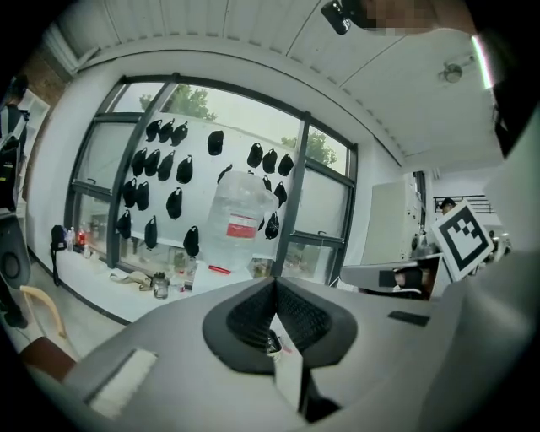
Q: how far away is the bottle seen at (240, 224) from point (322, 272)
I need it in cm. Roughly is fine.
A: Around 153 cm, point to point.
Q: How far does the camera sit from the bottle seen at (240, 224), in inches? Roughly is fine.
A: Maybe 22 in.
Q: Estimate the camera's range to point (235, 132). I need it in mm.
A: 1121 mm, roughly.
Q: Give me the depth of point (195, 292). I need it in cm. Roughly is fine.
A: 45 cm, roughly.
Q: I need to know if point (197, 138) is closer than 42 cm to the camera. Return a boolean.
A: false
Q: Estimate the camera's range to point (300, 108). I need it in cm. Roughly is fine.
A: Its depth is about 129 cm.
